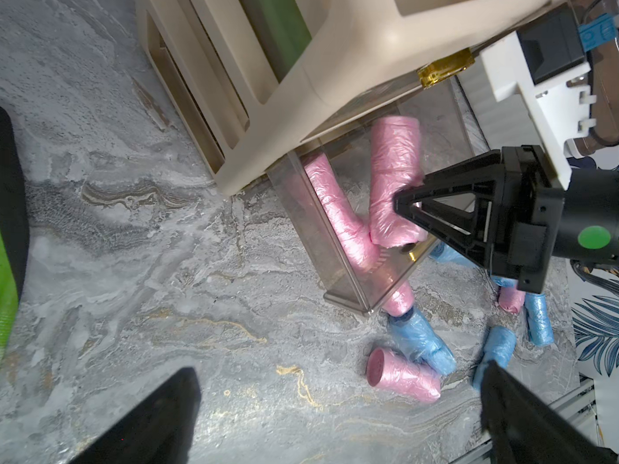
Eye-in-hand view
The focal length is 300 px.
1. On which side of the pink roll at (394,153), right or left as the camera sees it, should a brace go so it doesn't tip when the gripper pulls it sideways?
Left.
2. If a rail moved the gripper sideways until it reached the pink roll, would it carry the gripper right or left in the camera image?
Right.
